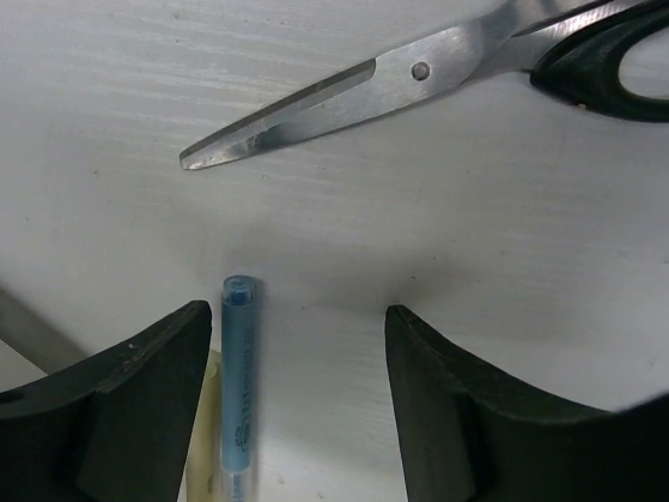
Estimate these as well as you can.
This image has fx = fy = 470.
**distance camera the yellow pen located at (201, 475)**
About 0.183m.

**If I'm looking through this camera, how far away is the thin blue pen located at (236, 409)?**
About 0.164m.

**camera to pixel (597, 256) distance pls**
About 0.133m.

